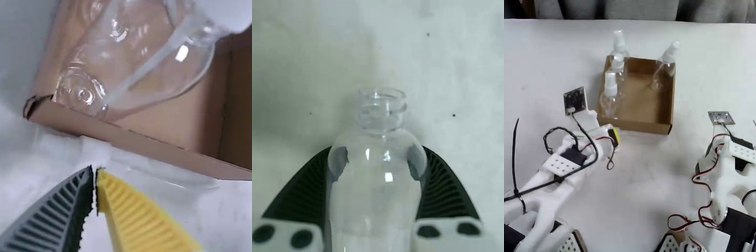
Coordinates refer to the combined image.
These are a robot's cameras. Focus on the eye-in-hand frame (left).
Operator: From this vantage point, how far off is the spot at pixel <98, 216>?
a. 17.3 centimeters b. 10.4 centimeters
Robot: a. 17.3 centimeters
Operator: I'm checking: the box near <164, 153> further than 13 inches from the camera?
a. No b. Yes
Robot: a. No
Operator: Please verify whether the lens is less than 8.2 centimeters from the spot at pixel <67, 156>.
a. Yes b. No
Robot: b. No
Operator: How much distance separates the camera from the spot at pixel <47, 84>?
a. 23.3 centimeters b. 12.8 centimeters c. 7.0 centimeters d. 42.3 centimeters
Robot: b. 12.8 centimeters
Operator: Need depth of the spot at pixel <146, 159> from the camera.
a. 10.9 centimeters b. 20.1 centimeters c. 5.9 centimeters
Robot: b. 20.1 centimeters
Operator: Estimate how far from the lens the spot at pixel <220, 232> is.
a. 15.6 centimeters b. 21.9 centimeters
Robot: b. 21.9 centimeters
